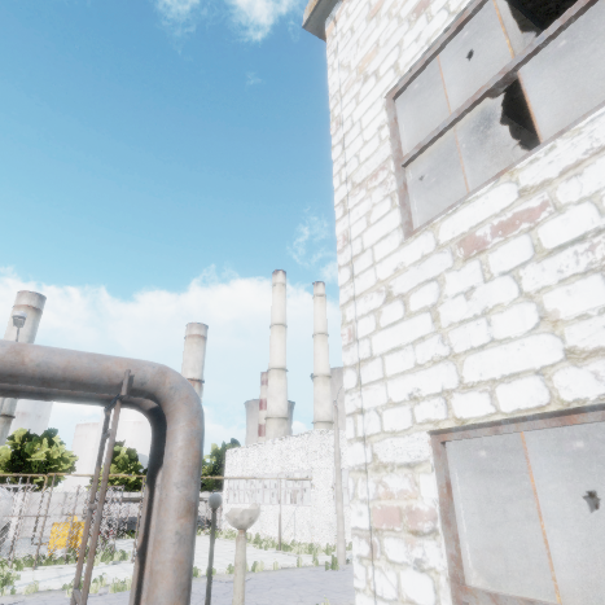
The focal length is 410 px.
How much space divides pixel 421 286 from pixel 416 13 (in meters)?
3.45

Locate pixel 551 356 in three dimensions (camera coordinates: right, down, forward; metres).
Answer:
(1.63, 0.36, 2.75)

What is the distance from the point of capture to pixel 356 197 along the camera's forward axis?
204 inches

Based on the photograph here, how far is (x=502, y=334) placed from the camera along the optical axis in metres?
3.08

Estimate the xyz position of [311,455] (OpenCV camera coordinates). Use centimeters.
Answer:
(67, 1155, 3136)

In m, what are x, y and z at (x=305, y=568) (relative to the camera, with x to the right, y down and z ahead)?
(0.12, 13.85, 21.65)

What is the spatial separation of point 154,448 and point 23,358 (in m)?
2.63

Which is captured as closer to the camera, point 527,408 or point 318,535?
point 527,408

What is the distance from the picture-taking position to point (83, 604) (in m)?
5.15

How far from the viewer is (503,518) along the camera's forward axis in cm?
471

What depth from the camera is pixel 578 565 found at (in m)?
5.08

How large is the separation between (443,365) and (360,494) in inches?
60.7

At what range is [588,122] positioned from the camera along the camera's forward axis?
2.87 m

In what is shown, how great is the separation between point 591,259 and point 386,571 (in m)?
2.92

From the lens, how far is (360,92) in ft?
18.6

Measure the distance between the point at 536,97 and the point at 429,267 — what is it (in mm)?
7456

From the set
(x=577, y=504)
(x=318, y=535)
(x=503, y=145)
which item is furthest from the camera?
(x=318, y=535)

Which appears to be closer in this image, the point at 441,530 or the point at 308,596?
the point at 441,530

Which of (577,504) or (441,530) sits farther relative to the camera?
(577,504)

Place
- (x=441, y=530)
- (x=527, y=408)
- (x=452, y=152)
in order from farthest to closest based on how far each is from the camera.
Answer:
(x=452, y=152) > (x=441, y=530) > (x=527, y=408)

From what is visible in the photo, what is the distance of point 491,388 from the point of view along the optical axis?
3063 mm

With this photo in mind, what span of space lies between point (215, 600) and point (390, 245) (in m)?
16.0

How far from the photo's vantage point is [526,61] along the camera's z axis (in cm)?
353
